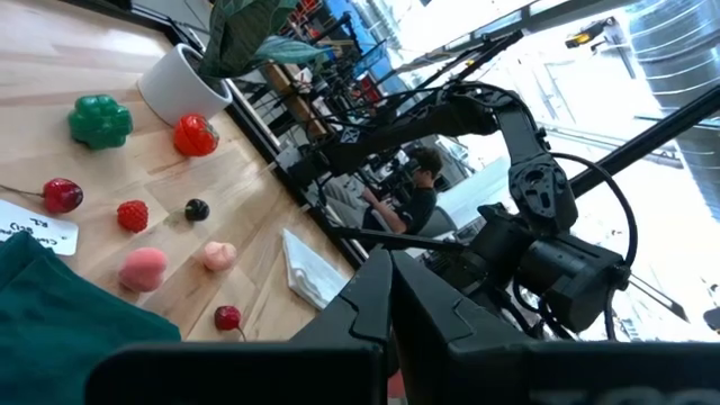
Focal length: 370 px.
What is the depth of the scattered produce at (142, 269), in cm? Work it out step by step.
Real span ≈ 3.3 cm
Opposite edges: (142, 248), (142, 291)
Apparent span = 291 - 248 = 43 px
Distance = focal length · real span / apparent span = 370 · 3.3 / 43 = 28.4 cm
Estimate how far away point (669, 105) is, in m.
2.06
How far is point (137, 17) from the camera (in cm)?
57.7
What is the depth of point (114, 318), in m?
0.24
